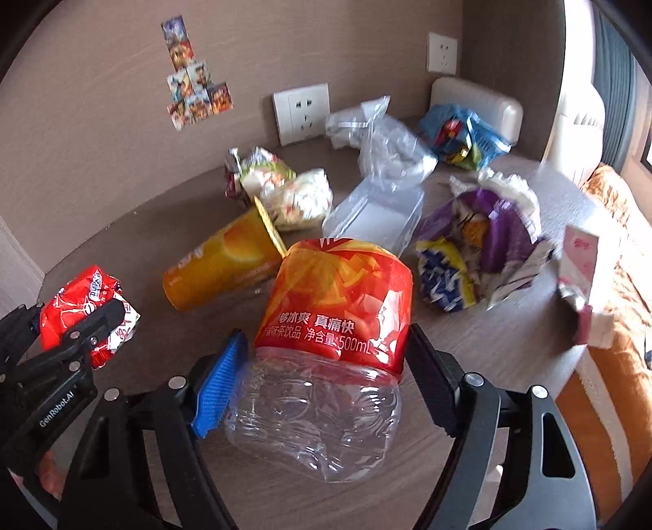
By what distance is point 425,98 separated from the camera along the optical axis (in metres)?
0.376

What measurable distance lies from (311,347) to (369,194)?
179 millimetres

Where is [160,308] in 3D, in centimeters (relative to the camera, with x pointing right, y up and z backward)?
(-13.9, -3.4, -17.8)

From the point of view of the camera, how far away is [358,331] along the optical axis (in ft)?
0.301

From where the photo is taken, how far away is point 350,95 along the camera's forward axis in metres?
0.326

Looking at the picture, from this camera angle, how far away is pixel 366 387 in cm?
8.1

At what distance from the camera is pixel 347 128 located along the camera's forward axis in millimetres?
277

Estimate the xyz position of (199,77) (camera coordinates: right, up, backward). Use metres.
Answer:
(-0.156, 0.239, -0.217)

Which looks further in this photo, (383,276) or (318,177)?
(318,177)

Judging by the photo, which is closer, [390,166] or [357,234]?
[357,234]

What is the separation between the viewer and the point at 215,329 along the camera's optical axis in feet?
0.535

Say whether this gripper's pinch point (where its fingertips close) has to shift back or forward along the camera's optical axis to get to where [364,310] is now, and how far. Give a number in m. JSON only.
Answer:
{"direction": "back", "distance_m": 0.033}

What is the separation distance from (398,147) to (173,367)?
0.925 feet

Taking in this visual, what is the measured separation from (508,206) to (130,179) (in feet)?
1.390

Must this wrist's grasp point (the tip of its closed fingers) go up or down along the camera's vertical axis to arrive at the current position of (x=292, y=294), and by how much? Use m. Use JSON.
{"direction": "up", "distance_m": 0.025}

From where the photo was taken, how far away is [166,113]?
228 mm

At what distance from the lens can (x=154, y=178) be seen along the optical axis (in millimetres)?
281

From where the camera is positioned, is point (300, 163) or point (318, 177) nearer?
point (318, 177)

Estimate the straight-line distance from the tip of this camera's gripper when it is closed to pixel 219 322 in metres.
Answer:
0.085

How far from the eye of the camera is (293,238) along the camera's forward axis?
0.209 metres

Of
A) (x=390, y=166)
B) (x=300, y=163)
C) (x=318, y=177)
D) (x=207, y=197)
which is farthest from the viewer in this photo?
(x=300, y=163)

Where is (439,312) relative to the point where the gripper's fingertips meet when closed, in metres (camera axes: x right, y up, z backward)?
(0.077, 0.006, -0.027)

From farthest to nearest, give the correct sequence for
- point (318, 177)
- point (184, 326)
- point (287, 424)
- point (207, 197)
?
point (207, 197)
point (318, 177)
point (184, 326)
point (287, 424)

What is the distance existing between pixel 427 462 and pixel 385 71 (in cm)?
48.2

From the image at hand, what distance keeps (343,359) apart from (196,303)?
4.70 inches

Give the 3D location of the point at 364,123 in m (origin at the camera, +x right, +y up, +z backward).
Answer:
(0.050, 0.184, -0.280)

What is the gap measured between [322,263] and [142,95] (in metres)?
0.321
